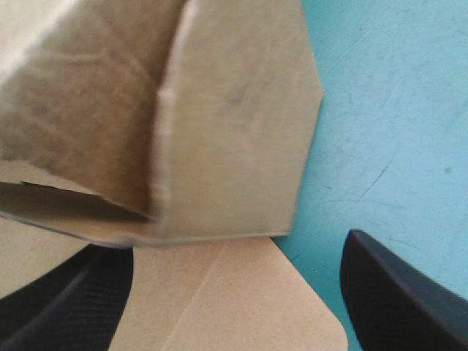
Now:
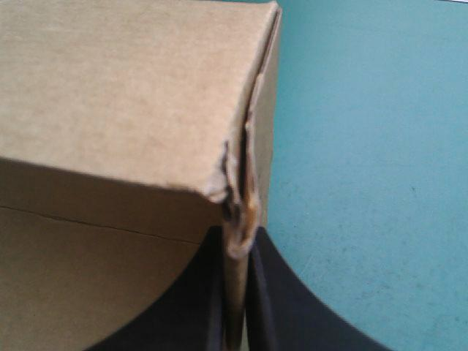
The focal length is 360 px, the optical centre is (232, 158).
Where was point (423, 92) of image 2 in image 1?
out of view
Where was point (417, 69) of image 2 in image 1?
out of view
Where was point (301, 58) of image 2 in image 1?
out of view
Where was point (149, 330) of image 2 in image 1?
on the gripper
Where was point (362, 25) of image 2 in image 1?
out of view
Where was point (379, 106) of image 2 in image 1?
out of view
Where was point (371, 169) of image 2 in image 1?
out of view
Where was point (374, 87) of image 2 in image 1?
out of view
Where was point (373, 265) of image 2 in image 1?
[458, 11]
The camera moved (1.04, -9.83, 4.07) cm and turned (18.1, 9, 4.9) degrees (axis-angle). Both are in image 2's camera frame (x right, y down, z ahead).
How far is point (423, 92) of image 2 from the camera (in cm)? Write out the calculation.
In image 1: out of view, so can't triangulate
Estimated depth ≈ 30.9 cm
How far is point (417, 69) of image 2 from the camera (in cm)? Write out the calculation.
In image 1: out of view, so can't triangulate
Estimated depth ≈ 32.2 cm
